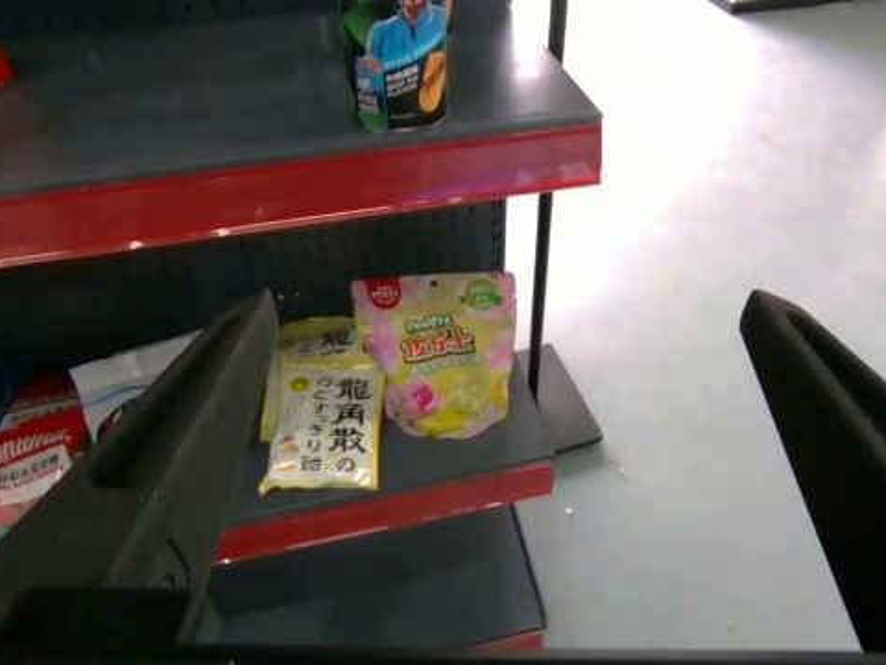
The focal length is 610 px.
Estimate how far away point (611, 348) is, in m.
1.656
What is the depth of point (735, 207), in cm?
208.2
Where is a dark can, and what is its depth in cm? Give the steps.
Location: (394, 28)
Edges: (347, 65), (445, 65)
Span in pixels = 445 - 347 = 98 px
True span ~ 6.1 cm
Distance = focal length * true span / span in pixels = 610 * 6.1 / 98 = 38.0 cm
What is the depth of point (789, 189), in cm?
215.6
